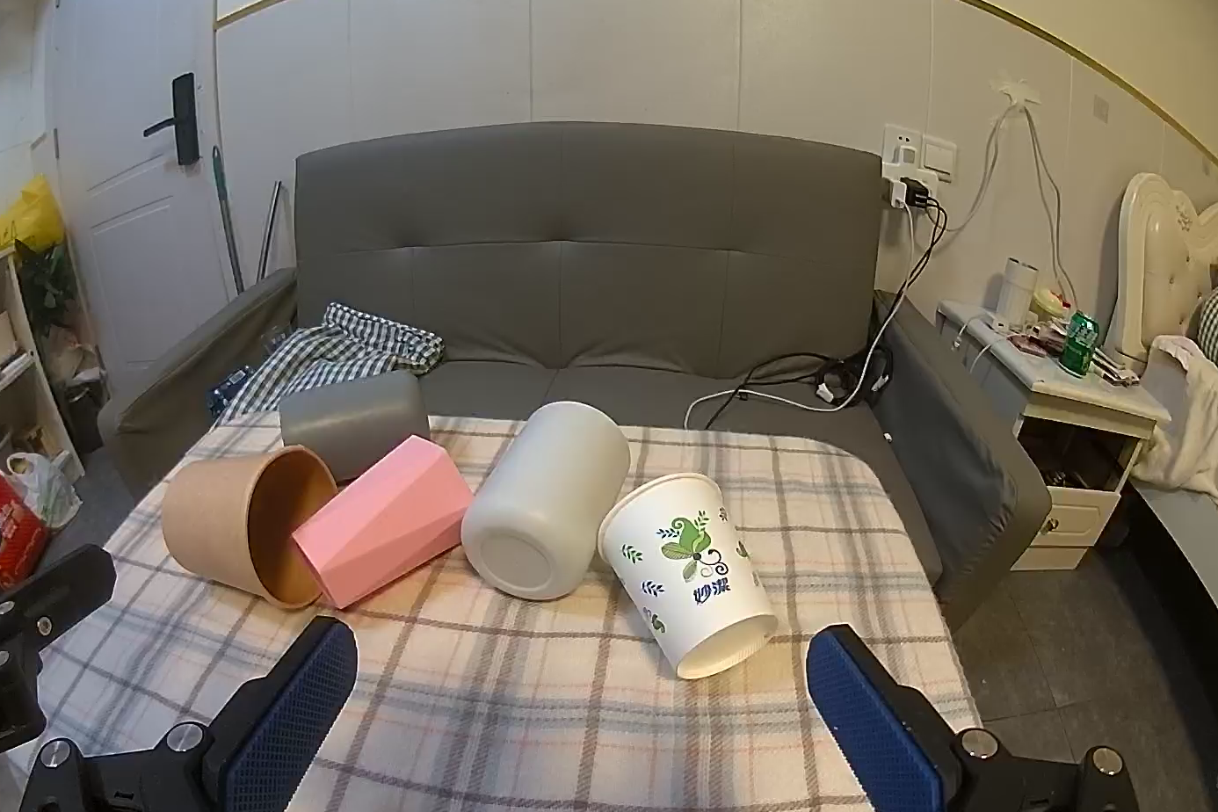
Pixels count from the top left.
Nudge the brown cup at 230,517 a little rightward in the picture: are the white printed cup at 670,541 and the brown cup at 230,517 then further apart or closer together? Closer together.
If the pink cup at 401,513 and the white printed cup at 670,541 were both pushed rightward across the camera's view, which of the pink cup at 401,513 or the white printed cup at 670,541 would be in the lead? The white printed cup.
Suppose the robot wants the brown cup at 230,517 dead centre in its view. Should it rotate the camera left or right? Left.
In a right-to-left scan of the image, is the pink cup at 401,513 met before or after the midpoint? After.
